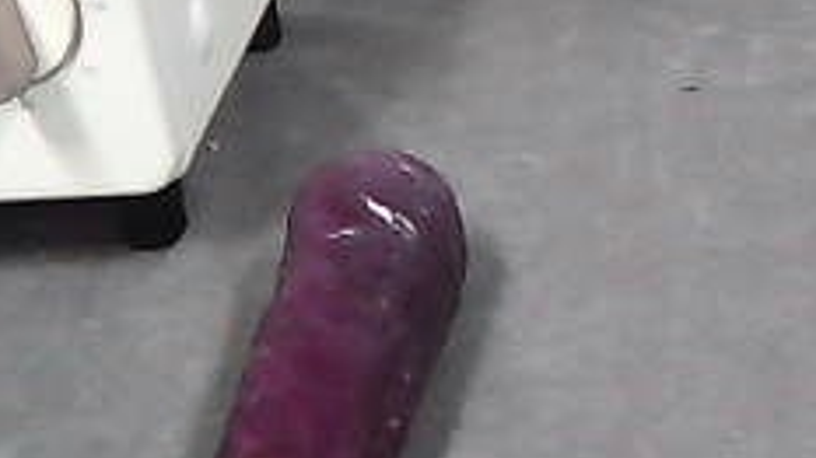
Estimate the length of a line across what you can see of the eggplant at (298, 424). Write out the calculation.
True size ≈ 3.4 cm
Edges: (237, 404), (396, 457)
Size in pixels = √((396 − 237)² + (457 − 404)²) = 168 px
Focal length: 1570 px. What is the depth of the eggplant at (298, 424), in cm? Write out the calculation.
Depth = focal length × true size / size in pixels = 1570 × 3.4 / 168 = 31.8 cm
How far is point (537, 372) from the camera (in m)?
0.385
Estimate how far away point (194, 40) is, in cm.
43.2
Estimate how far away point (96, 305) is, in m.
0.419
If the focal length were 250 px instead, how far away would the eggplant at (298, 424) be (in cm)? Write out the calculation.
Depth = focal length × true size / size in pixels = 250 × 3.4 / 168 = 5.1 cm
